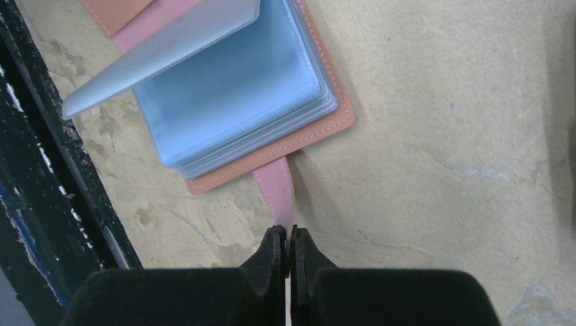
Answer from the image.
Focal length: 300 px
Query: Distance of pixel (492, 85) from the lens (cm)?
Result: 12.7 centimetres, roughly.
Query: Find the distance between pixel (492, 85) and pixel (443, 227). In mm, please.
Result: 73 millimetres or so.
